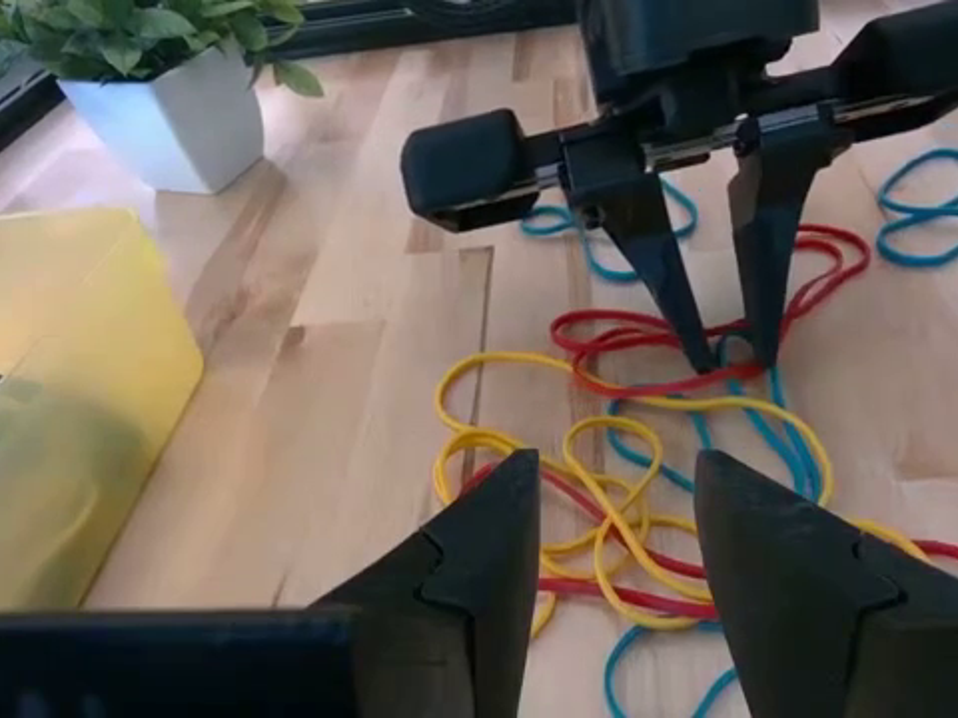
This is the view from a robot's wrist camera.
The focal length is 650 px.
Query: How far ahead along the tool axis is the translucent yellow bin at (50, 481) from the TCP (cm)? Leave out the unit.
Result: 6.4
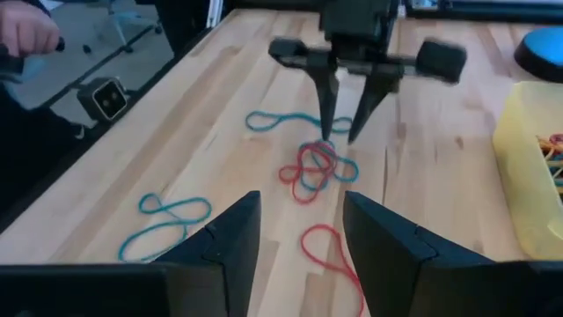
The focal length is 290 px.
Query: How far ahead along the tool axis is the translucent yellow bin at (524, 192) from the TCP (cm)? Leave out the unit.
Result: 12.8
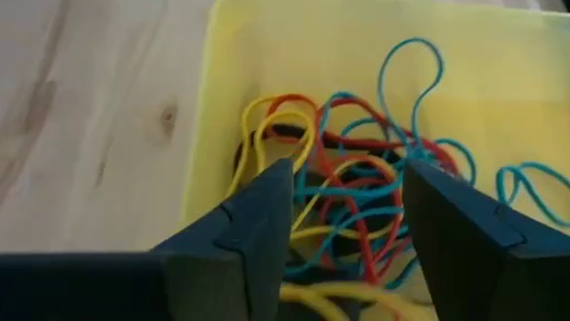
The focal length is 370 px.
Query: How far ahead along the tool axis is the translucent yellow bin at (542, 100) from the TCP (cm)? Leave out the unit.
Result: 12.5
